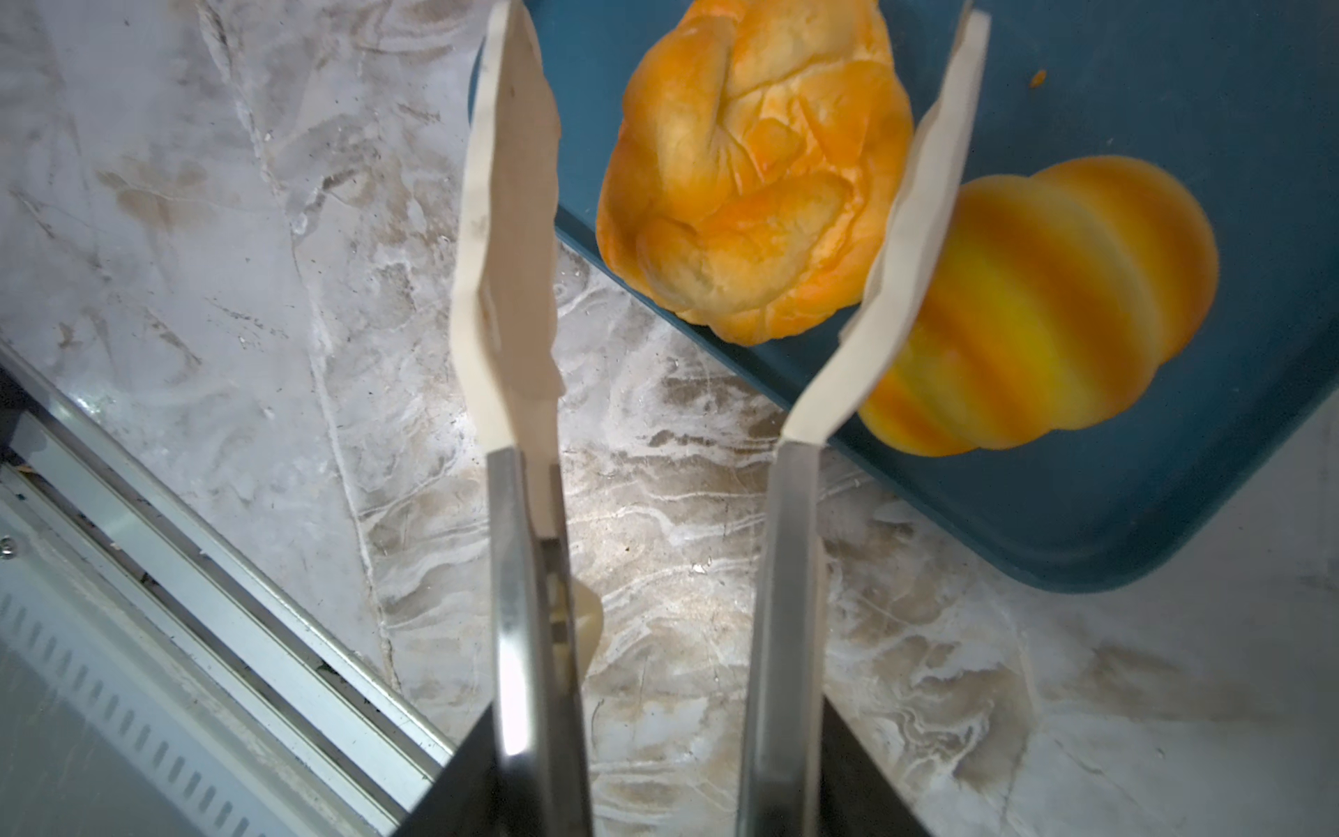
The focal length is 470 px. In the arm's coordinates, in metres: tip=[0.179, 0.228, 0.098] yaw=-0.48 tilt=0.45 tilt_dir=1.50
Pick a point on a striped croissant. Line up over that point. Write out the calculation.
Striped croissant: at (1076, 274)
Spot straight below the gripper: (704, 545)
Gap right in the image ≈ 0.087 m
Gap up in the image ≈ 0.080 m
Image right, in the arm's axes = (cos(yaw), sin(yaw)) = (cos(-0.48), sin(-0.48)) = (0.887, -0.462)
Image up, in the arm's axes = (-sin(yaw), cos(yaw)) = (0.462, 0.887)
Move = gap right · image right + gap up · image up = 0.087 · (0.887, -0.462) + 0.080 · (0.462, 0.887) = (0.114, 0.031) m
Target = tip + move = (0.179, 0.228) + (0.114, 0.031) = (0.293, 0.259) m
Length of the move = √(0.114² + 0.031²) = 0.118 m
Already lined up (within 0.02 m)? 0.118 ≥ 0.02, so no
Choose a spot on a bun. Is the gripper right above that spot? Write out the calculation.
Bun: at (764, 134)
Spot straight below the gripper: (704, 545)
Gap right in the image ≈ 0.019 m
Gap up in the image ≈ 0.116 m
Image right, in the arm's axes = (cos(yaw), sin(yaw)) = (cos(-0.48), sin(-0.48)) = (0.887, -0.462)
Image up, in the arm's axes = (-sin(yaw), cos(yaw)) = (0.462, 0.887)
Move = gap right · image right + gap up · image up = 0.019 · (0.887, -0.462) + 0.116 · (0.462, 0.887) = (0.070, 0.094) m
Target = tip + move = (0.179, 0.228) + (0.070, 0.094) = (0.249, 0.322) m
Length of the move = √(0.070² + 0.094²) = 0.117 m
Lined up (within 0.02 m)? 0.117 ≥ 0.02, so no
